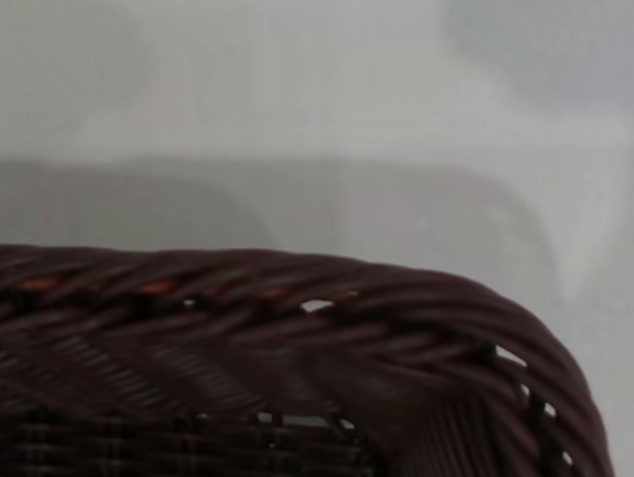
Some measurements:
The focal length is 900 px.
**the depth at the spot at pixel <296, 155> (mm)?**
290

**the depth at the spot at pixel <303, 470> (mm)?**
252

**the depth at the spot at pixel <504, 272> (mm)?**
280

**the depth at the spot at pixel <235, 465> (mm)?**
252

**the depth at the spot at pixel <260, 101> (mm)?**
294

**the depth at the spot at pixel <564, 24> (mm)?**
291

